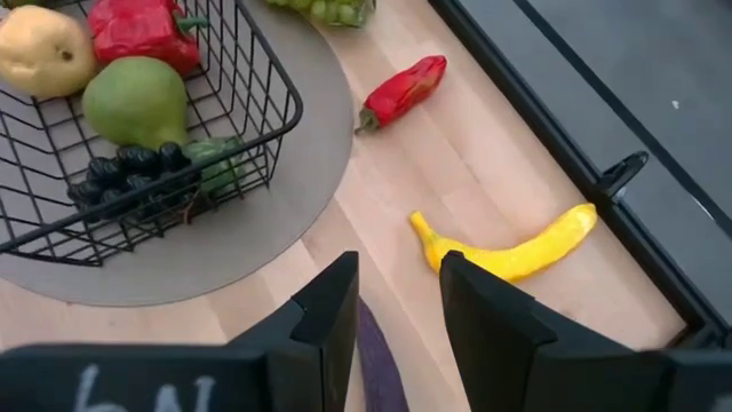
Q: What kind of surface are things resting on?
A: A light wooden surface
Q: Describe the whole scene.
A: A black wire basket holding several fruits and vegetables sits on a round grey mat on a light wooden surface. A red chili pepper, a yellow banana and a long dark purple item lie outside the basket. Black gripper fingers reach in from the bottom, and a dark grey area with a black edge is on the right.
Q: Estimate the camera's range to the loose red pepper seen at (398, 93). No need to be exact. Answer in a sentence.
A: The scene depth at the loose red pepper seen at (398, 93) is 390 millimeters.
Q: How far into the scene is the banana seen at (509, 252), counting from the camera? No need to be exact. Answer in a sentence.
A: The estimated depth of the banana seen at (509, 252) from the camera is 345 millimeters.
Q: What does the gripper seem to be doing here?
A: Probably picking up or sorting produce
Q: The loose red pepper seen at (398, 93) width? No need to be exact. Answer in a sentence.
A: Width-wise, the loose red pepper seen at (398, 93) comes in at 37 millimeters.
